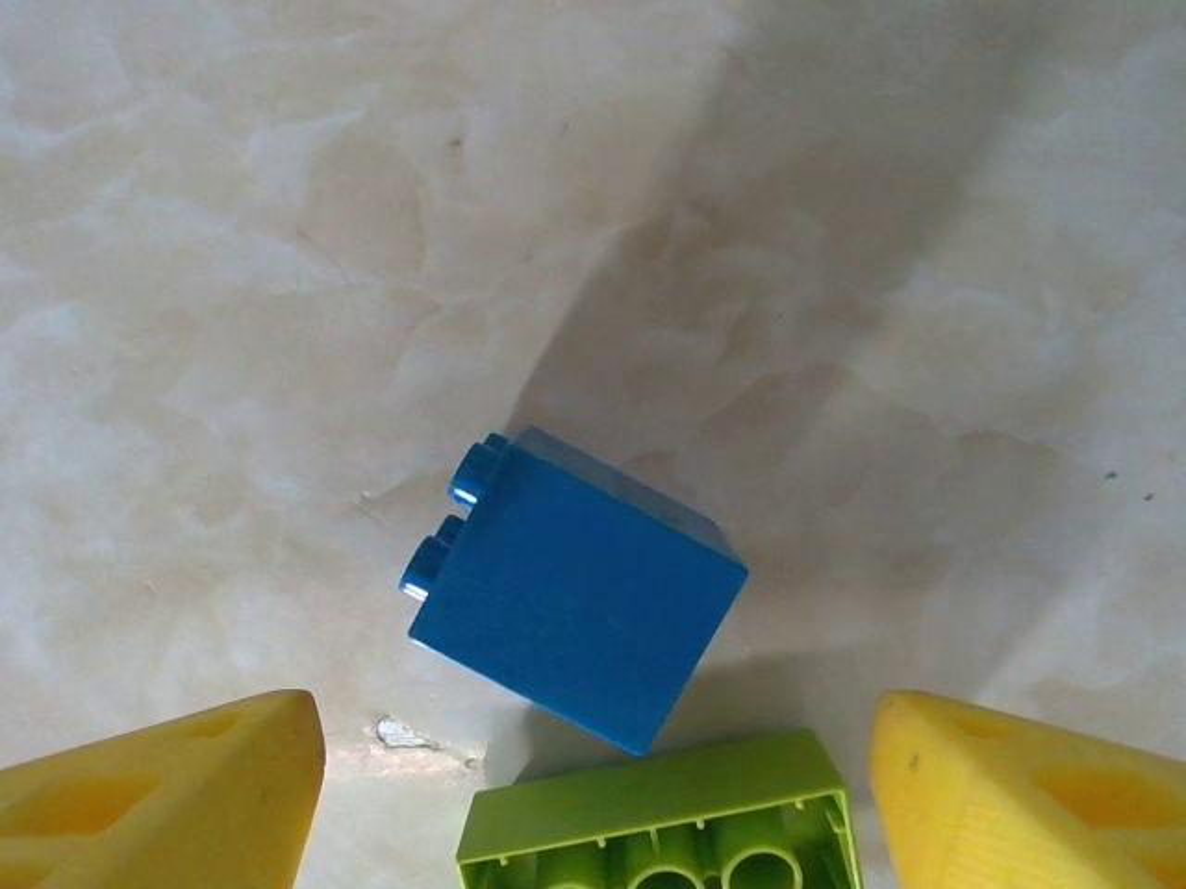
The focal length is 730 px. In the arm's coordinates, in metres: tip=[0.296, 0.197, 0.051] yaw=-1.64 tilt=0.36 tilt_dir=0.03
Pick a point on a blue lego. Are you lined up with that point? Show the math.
Blue lego: at (582, 588)
Where the gripper would land: (600, 694)
Offset right in the image ≈ -0.002 m
Offset up in the image ≈ 0.016 m
Image right, in the arm's axes = (cos(yaw), sin(yaw)) = (cos(-1.64), sin(-1.64)) = (-0.069, -0.998)
Image up, in the arm's axes = (-sin(yaw), cos(yaw)) = (0.998, -0.069)
Move = offset right × image right + offset up × image up = -0.002 × (-0.069, -0.998) + 0.016 × (0.998, -0.069) = (0.016, 0.001) m
Target = tip + move = (0.296, 0.197) + (0.016, 0.001) = (0.312, 0.198) m
Distance to move = √(0.016² + 0.001²) = 0.016 m
Lined up (within 0.02 m)? 0.016 < 0.02, so yes
